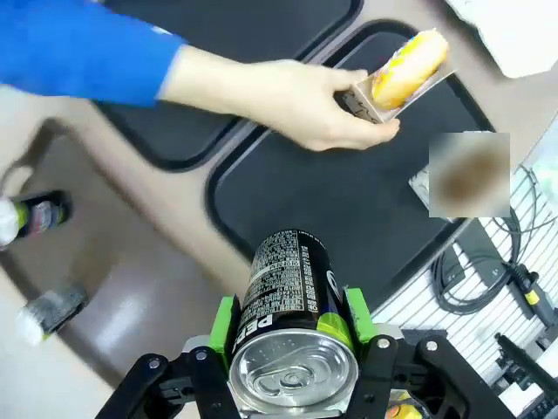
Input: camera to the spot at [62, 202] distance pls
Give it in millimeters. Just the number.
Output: 350
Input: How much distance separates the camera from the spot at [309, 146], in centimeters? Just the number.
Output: 27.0
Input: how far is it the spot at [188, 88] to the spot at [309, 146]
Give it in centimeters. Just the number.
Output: 11.3
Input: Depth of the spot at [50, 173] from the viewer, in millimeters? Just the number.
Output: 362
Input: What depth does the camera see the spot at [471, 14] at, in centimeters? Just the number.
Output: 27.6
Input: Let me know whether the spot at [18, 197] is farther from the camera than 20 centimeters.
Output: Yes
